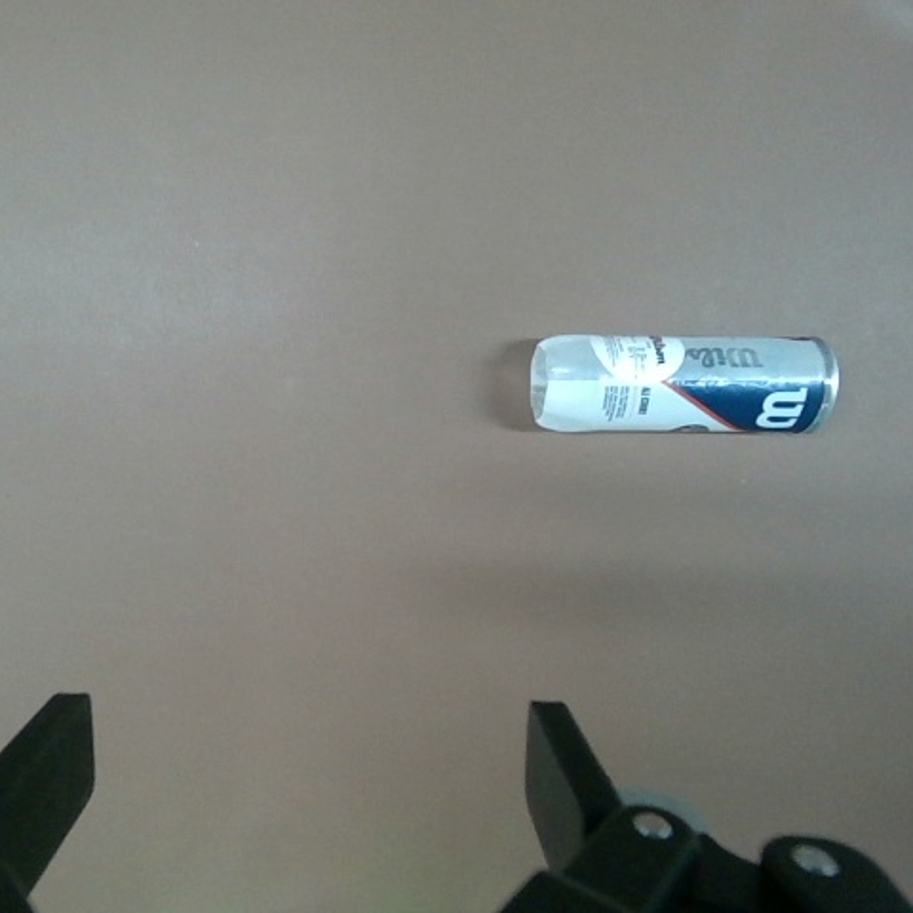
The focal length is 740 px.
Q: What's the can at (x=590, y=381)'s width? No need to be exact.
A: That'd be about 7 cm.
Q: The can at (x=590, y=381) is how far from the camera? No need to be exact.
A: It's roughly 55 cm from the lens.
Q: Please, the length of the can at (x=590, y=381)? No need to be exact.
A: I'd say 22 cm.
